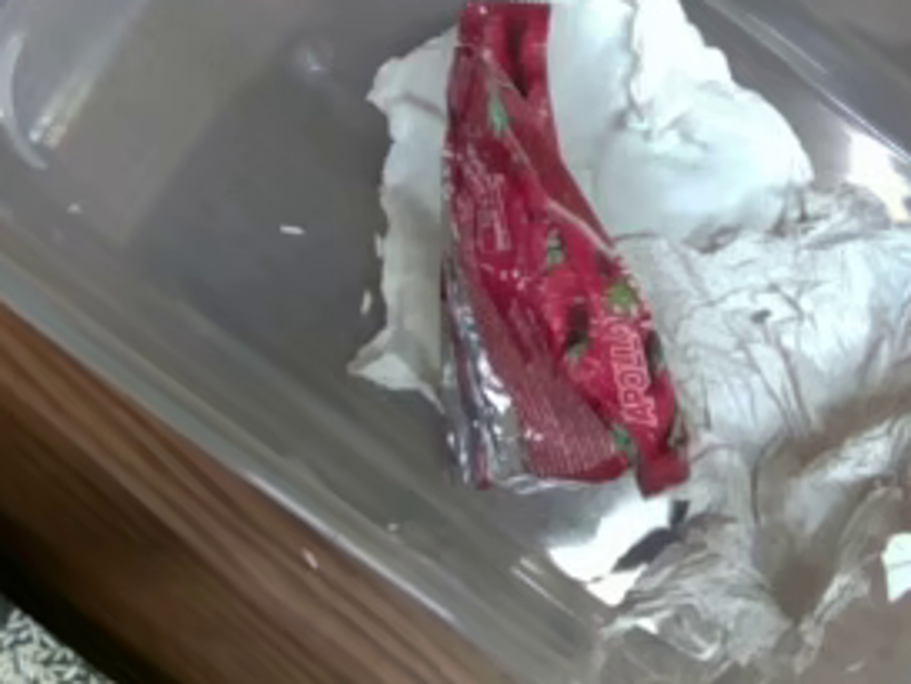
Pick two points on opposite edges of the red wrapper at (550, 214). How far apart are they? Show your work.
Physical size ~ 12.1 cm
Edge pixels: (533, 4), (573, 479)
Size in pixels = sqrt((573 - 533)**2 + (479 - 4)**2) = 477 px
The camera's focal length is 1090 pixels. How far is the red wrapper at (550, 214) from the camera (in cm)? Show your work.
Depth = focal length * physical size / size in pixels = 1090 * 12.1 / 477 = 27.6 cm
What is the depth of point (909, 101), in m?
0.31
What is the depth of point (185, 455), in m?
0.34
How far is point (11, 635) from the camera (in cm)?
34.0
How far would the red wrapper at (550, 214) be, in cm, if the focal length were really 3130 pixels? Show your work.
Depth = focal length * physical size / size in pixels = 3130 * 12.1 / 477 = 79.4 cm
